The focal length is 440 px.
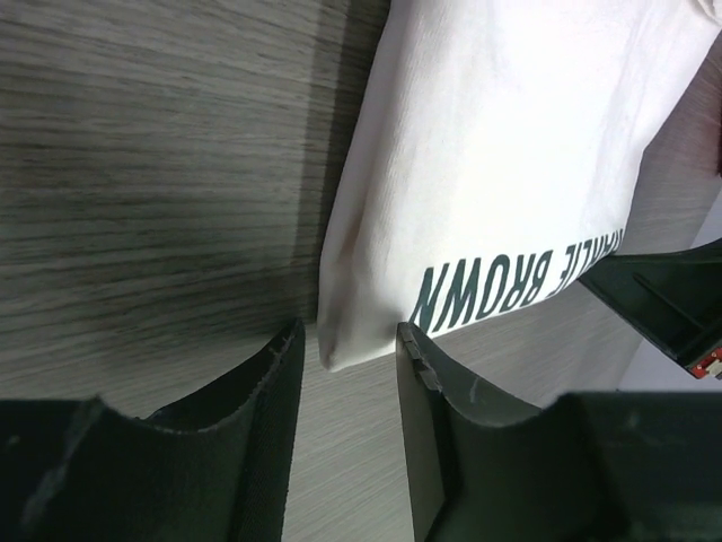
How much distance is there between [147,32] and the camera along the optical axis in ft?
0.290

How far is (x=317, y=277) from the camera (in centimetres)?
14.9

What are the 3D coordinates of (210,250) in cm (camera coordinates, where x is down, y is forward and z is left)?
(-0.6, 11.8, 4.1)

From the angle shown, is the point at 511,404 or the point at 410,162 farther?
the point at 410,162

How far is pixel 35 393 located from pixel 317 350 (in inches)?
3.39

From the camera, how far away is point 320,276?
0.478ft

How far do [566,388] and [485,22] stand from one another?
16.16 inches

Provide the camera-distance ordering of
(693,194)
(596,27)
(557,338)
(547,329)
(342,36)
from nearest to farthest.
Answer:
1. (342,36)
2. (596,27)
3. (547,329)
4. (557,338)
5. (693,194)

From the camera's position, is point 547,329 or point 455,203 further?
point 547,329

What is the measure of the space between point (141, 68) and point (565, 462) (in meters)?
0.101

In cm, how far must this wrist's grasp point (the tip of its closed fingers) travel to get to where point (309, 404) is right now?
4.6

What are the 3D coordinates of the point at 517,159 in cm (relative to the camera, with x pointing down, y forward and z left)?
(-4.3, 16.6, -5.8)

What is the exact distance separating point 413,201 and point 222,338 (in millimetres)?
71

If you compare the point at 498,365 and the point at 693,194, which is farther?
the point at 693,194

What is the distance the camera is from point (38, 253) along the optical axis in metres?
0.092

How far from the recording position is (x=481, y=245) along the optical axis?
170 mm

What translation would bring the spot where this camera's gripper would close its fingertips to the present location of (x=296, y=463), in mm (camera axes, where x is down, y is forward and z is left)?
(62, 37, 24)

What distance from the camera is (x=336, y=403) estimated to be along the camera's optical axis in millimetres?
188

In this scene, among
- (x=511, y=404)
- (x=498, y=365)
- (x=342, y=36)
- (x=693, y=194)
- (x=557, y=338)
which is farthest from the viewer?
(x=693, y=194)

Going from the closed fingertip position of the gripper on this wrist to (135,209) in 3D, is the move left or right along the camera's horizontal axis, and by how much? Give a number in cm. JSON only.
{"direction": "left", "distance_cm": 4.9}

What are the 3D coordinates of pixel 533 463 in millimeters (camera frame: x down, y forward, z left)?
(20, 46, -18)

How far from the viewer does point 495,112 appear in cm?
14.6

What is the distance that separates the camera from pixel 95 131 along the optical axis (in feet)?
0.294

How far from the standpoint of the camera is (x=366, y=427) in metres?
0.212

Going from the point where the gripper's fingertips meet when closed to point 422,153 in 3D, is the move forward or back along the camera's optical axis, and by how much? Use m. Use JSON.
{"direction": "back", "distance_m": 0.020}

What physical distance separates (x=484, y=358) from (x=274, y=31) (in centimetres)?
22.2
